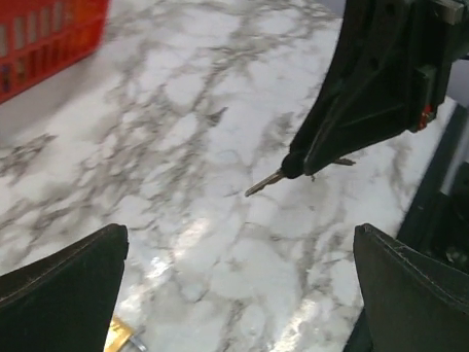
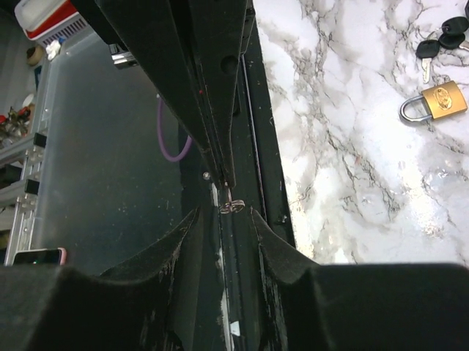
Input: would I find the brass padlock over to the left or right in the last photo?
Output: Right.
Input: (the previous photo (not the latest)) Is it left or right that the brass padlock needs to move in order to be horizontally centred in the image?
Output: Right.
